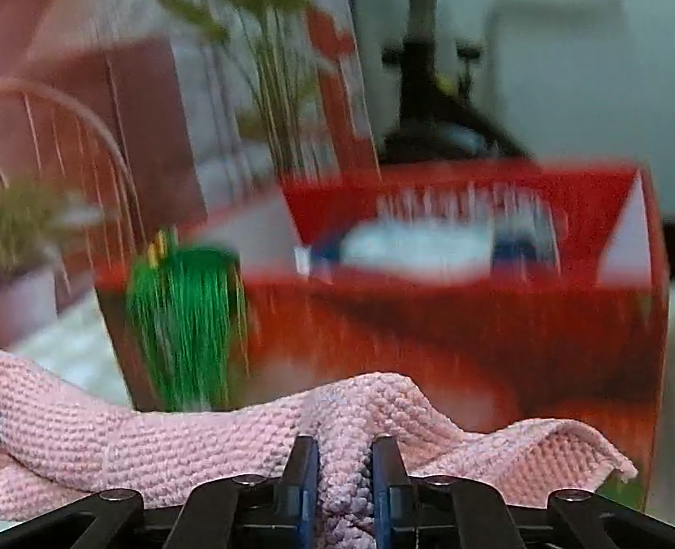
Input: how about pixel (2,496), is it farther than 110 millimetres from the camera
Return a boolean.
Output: true
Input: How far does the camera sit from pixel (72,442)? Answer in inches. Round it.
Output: 7 inches
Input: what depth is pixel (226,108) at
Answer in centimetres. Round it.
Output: 90 centimetres
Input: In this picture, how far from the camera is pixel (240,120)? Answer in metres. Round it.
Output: 0.93 metres
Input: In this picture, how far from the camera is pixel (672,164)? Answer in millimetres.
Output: 1123 millimetres
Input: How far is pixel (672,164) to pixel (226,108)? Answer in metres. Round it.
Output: 0.90 metres
